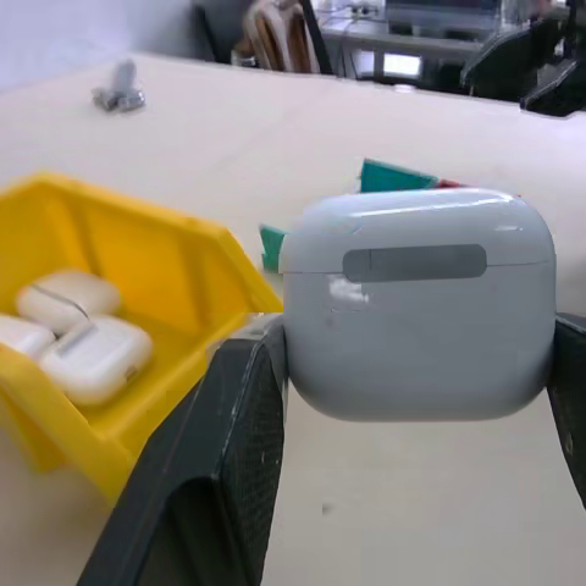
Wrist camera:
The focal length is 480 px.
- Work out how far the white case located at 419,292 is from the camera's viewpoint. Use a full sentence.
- The white case located at 419,292 has a depth from the camera of 89 millimetres.
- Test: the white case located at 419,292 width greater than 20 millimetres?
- yes
